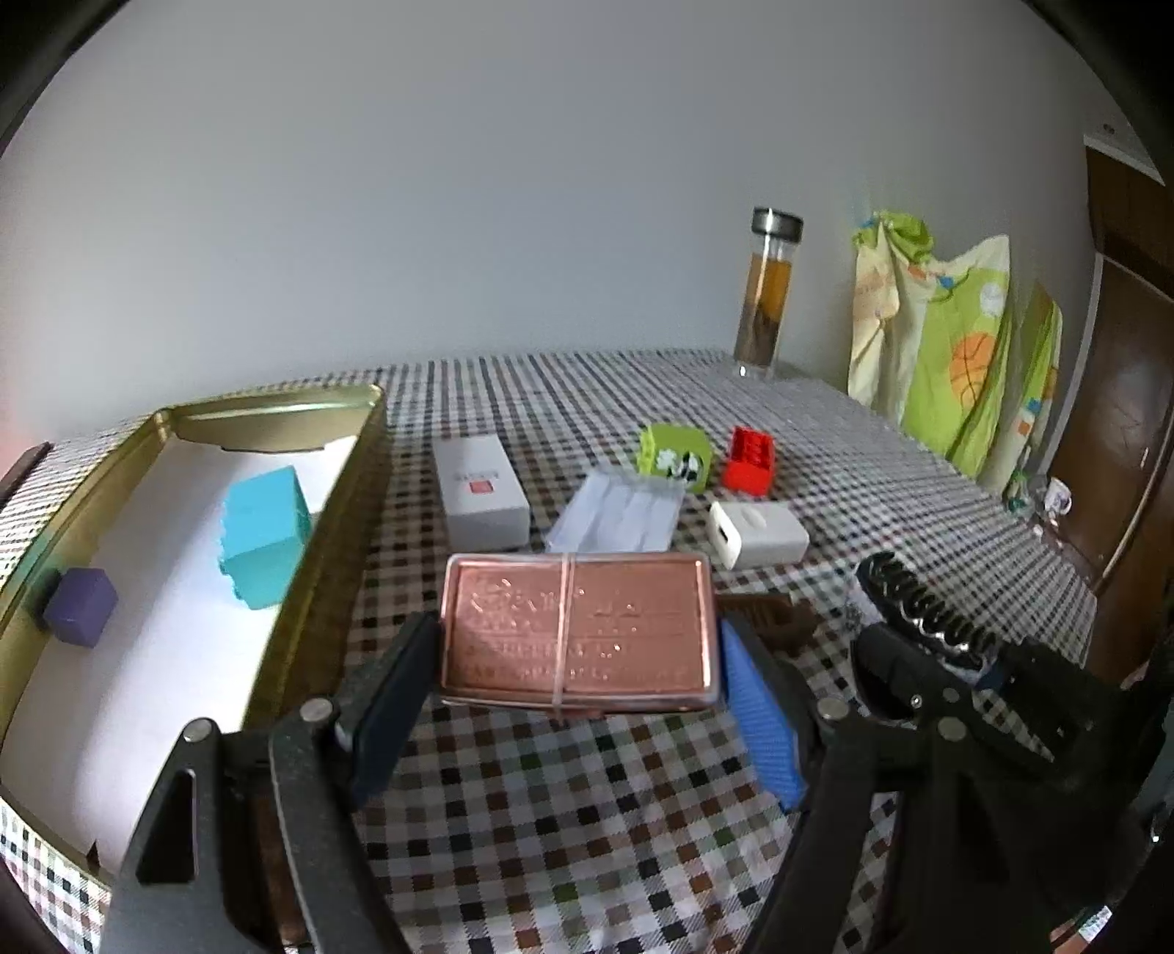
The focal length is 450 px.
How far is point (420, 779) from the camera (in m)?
0.122
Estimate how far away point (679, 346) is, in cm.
56.9
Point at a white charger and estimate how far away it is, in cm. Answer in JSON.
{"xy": [760, 533], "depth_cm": 21.7}
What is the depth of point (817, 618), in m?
0.196
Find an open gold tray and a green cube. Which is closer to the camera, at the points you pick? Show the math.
Open gold tray: pixel (323, 514), depth ≈ 15.1 cm
Green cube: pixel (676, 456), depth ≈ 26.9 cm
Compare the depths: 15.1 < 26.9
Closer: open gold tray
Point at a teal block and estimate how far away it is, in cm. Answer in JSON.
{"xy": [265, 536], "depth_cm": 15.6}
